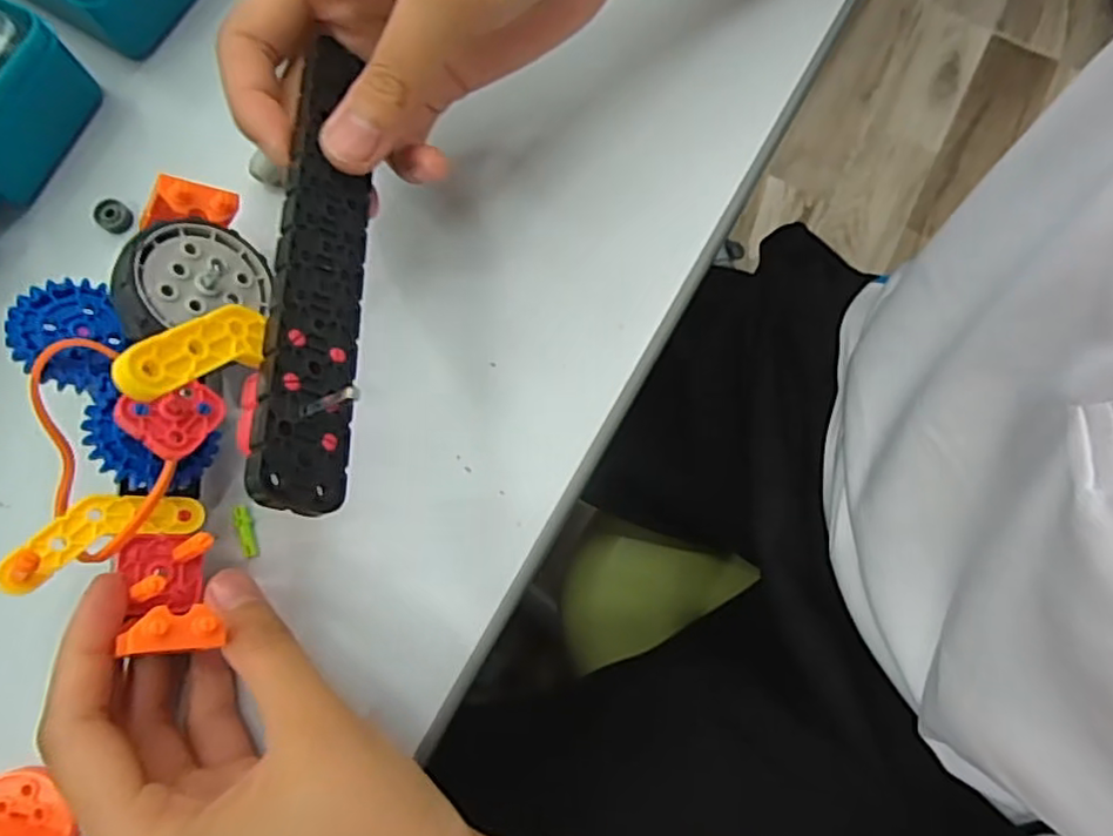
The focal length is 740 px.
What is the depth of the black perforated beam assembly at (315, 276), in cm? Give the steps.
Edge pixels: (340, 45), (291, 511)
Actual span ≈ 13.4 cm
Apparent span = sqrt((340 - 291)^2 + (511 - 45)^2) = 469 px
Distance = focal length * actual span / apparent span = 740 * 13.4 / 469 = 21.1 cm
